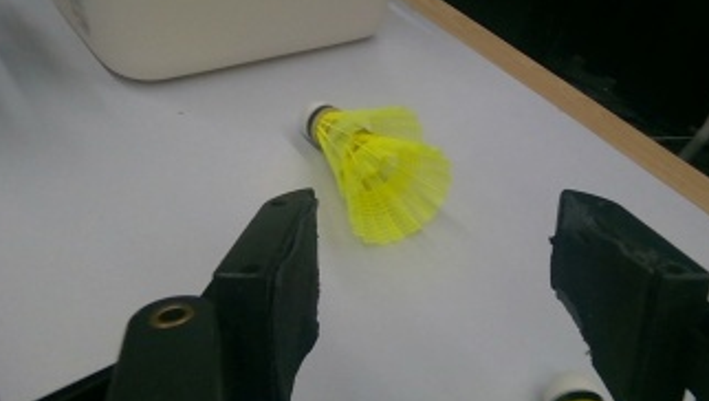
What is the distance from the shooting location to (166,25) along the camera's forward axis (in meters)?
0.306

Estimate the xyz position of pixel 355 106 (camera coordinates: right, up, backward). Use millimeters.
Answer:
(2, 71, -364)

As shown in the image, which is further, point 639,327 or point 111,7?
point 111,7

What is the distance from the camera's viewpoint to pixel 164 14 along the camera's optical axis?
301 mm

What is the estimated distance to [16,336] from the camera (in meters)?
0.208

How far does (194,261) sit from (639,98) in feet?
5.818

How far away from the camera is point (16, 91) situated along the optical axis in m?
0.308

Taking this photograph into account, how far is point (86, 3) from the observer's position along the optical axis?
0.294m

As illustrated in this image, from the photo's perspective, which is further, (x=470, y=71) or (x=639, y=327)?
(x=470, y=71)

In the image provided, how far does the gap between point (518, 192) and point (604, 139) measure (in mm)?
167

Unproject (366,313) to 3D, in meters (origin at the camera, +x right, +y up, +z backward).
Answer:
(0.007, -0.057, -0.242)

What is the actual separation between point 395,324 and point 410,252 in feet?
0.161

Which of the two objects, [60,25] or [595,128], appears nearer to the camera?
[60,25]

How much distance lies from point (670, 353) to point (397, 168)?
0.228 m

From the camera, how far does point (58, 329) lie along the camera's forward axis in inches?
8.36

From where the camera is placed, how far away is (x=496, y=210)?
31.2 cm

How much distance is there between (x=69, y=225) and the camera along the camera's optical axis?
24.8cm
